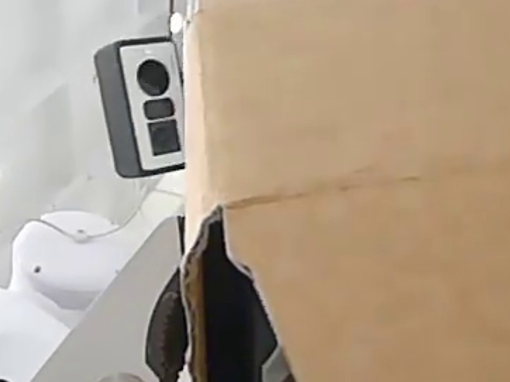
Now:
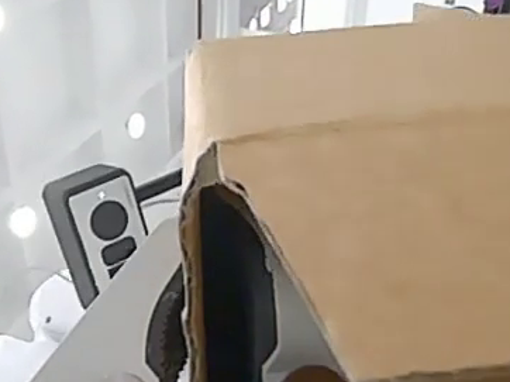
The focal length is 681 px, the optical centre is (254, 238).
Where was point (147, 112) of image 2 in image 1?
hidden
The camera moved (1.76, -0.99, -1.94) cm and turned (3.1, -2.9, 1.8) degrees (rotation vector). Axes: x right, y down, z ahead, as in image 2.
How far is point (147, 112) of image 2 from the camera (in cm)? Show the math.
Same point in image 1: hidden, so can't triangulate
Depth by eye ≈ 617.6 cm
